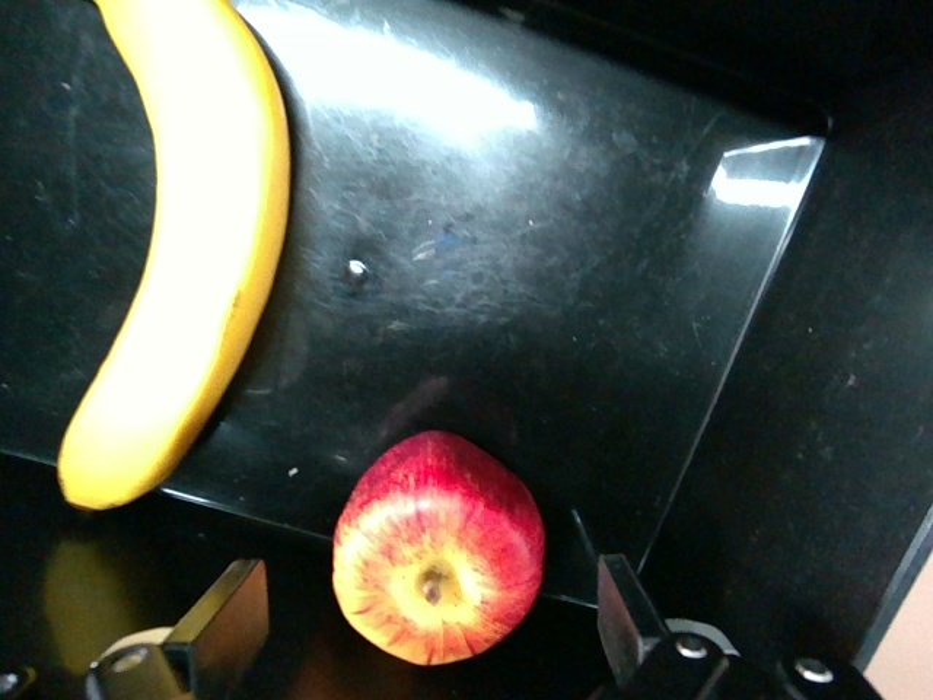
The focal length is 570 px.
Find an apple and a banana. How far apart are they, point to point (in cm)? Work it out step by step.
Apple: pixel (439, 538), depth ≈ 17.5 cm
Banana: pixel (198, 66), depth ≈ 16.5 cm
Difference across the image ≈ 15.8 cm
Depth difference = 17.5 - 16.5 = 1.0 cm
Straight-line distance = √(difference across the image² + depth difference²) = √(15.8² + 1.0²) = 15.8 cm
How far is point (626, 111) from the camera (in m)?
0.201
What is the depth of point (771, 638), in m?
0.166
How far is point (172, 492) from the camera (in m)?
0.231
